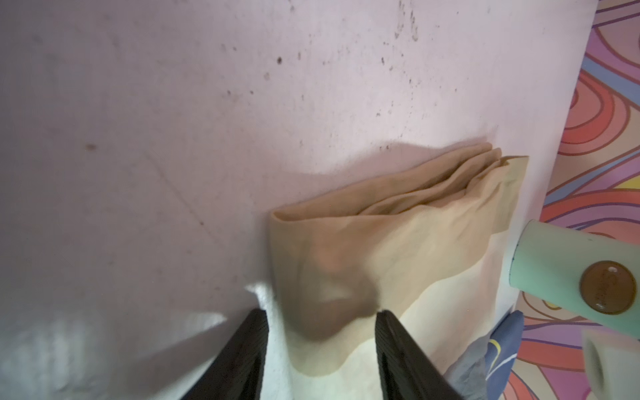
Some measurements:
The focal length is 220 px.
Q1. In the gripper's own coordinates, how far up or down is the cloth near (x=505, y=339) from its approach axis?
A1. Down 0.247 m.

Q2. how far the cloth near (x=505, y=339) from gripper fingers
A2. About 0.403 m.

